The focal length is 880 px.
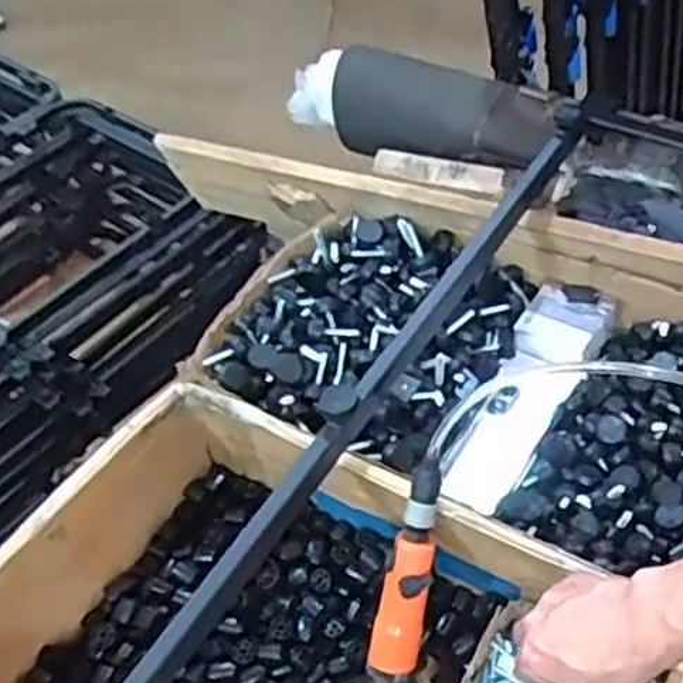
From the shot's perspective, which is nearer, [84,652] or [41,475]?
[84,652]

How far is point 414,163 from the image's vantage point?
42.87 inches

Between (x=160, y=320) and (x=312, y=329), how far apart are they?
1.082 m

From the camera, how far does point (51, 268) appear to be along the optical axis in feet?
7.215

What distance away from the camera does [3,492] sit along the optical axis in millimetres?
1661

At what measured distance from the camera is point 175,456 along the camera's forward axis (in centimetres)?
102.6

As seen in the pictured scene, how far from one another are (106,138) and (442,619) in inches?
57.89

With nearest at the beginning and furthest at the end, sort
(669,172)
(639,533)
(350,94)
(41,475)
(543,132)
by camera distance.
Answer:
(639,533)
(669,172)
(543,132)
(350,94)
(41,475)

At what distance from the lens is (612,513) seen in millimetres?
747

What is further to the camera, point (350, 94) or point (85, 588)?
point (350, 94)

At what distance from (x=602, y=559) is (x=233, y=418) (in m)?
0.352

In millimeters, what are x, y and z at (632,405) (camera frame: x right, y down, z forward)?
(282, 62, 819)

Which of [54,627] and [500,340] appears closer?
[54,627]

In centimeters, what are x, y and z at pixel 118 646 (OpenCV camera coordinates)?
(-19.9, 27.6, 79.7)

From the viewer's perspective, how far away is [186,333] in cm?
198.5

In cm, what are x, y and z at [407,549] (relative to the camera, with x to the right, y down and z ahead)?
(5.3, 16.7, 68.9)

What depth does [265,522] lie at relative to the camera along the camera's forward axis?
2.461 ft

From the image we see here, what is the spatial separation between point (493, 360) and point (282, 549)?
293 millimetres

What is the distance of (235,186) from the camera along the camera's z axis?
43.97 inches

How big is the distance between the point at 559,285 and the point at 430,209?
16.4cm

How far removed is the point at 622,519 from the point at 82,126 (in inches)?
61.81

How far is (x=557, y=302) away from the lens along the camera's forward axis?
919mm

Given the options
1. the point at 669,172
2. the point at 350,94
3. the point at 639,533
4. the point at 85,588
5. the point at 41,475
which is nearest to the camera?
the point at 639,533
